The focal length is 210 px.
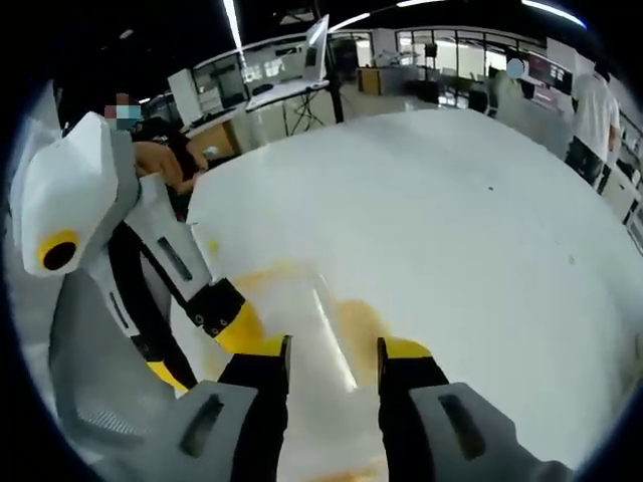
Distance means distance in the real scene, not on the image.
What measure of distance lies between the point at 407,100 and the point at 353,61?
172.6 cm

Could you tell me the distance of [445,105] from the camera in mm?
3228

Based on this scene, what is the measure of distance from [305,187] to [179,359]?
0.342 metres

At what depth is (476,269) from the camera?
21.9 cm

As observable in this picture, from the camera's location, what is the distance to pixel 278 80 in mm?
3735

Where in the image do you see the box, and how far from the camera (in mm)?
(301, 310), 227 mm

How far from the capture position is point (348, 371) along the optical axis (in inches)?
6.95

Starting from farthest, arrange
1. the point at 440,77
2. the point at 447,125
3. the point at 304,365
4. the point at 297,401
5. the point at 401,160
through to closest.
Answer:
1. the point at 440,77
2. the point at 447,125
3. the point at 401,160
4. the point at 304,365
5. the point at 297,401

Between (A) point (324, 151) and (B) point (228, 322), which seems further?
(A) point (324, 151)

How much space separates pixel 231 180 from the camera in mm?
477

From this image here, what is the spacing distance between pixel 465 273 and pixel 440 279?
3.7 centimetres

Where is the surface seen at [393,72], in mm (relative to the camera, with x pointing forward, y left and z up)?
(3378, -1381, 3752)

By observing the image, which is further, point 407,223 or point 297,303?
point 407,223

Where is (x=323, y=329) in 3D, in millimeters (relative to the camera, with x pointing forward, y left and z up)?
(209, 7, -89)

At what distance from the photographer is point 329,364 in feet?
0.603

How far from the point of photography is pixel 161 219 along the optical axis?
75 mm

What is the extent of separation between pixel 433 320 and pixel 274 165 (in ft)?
1.518

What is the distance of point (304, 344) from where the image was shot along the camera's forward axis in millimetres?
201
